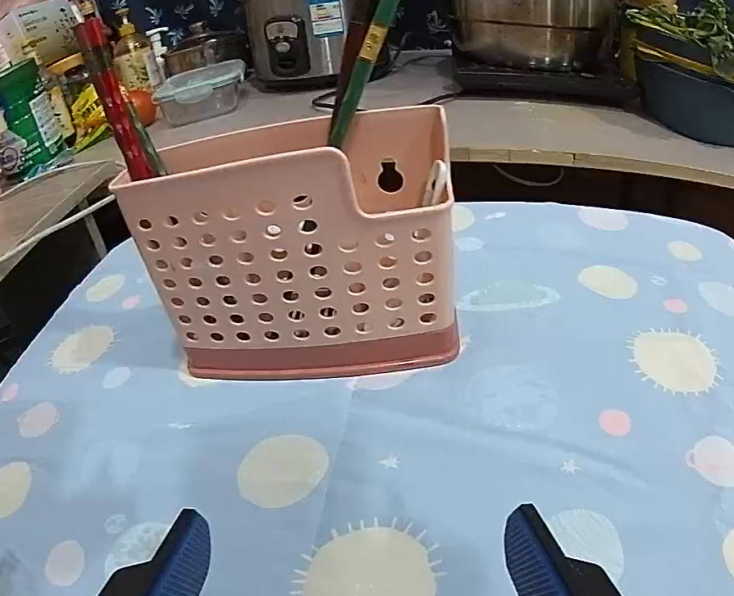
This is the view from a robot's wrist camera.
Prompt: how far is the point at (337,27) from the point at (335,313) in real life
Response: roughly 63.9 cm

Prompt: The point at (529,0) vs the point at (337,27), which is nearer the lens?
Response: the point at (529,0)

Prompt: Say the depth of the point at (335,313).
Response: roughly 29.5 cm

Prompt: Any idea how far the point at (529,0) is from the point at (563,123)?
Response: roughly 18.7 cm

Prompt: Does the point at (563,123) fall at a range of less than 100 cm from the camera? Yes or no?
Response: yes

